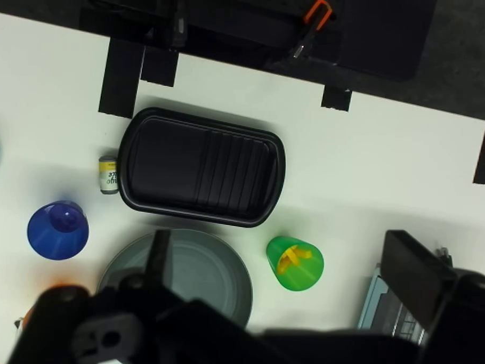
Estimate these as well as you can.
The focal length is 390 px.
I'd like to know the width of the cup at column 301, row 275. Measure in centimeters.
9.5 centimeters.
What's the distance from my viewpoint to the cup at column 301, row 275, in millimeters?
598 millimeters.
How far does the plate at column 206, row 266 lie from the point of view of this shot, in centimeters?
64.7 centimeters.
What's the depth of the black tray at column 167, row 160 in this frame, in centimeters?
60.7 centimeters.
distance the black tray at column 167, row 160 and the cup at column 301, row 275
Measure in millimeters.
273 millimeters.
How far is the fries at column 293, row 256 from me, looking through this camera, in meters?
0.604 meters.
